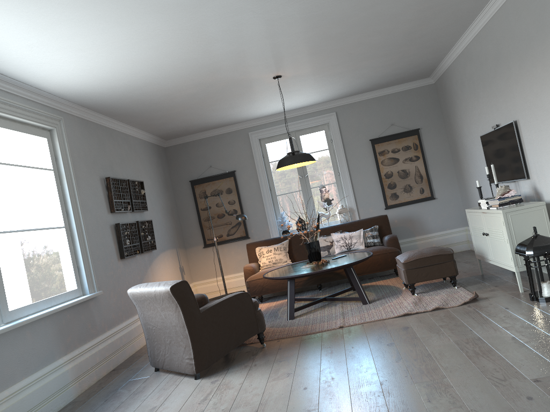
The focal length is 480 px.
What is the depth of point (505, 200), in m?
4.623
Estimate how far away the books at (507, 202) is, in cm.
463.6
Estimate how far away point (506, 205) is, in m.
4.637
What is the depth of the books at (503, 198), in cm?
463.7
